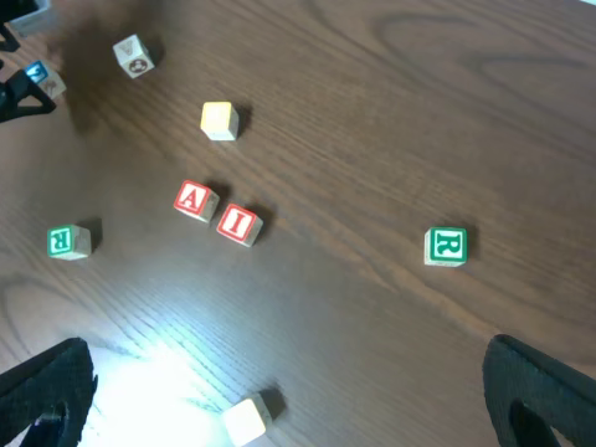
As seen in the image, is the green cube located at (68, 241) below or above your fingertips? above
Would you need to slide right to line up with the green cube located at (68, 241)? no
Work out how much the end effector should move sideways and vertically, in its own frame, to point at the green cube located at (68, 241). left by 22.2 cm and down by 11.9 cm
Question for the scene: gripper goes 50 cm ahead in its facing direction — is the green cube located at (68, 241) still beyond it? no
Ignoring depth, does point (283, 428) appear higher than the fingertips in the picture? no
